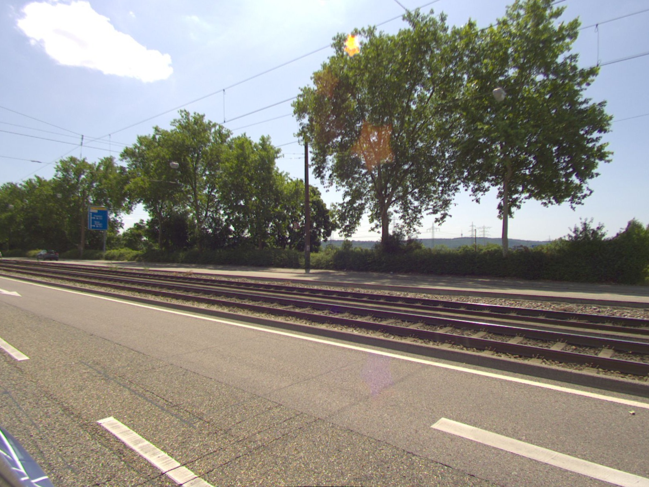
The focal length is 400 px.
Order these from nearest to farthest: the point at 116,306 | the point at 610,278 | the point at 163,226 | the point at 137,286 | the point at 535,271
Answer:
the point at 116,306 < the point at 137,286 < the point at 610,278 < the point at 535,271 < the point at 163,226

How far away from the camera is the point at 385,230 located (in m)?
31.1

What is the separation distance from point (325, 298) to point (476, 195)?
20329 millimetres

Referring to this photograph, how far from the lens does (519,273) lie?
23.5m

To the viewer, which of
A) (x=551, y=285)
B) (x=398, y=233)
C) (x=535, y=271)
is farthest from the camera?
(x=398, y=233)

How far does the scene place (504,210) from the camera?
2872 cm

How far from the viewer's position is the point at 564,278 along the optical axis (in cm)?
2204

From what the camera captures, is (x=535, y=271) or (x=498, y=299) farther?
(x=535, y=271)

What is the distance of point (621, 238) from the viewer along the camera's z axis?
2130 cm

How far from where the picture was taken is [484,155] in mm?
24286

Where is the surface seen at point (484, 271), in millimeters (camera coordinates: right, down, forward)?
(9823, 1676, 24731)

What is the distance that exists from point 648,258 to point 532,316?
16361mm

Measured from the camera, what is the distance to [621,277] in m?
20.5

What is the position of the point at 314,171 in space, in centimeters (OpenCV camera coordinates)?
(-78, -559, 3253)

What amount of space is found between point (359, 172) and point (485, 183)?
330 inches

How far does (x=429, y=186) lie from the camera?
97.3 ft

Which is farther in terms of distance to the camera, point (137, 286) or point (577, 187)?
point (577, 187)

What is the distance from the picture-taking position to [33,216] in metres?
77.2

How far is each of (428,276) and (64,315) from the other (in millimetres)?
21794

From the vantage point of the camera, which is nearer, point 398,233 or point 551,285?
point 551,285

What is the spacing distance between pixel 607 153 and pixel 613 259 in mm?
6251

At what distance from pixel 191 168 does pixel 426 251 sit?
33.4 m

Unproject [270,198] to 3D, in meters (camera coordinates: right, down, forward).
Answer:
(-5.71, -4.61, 42.97)
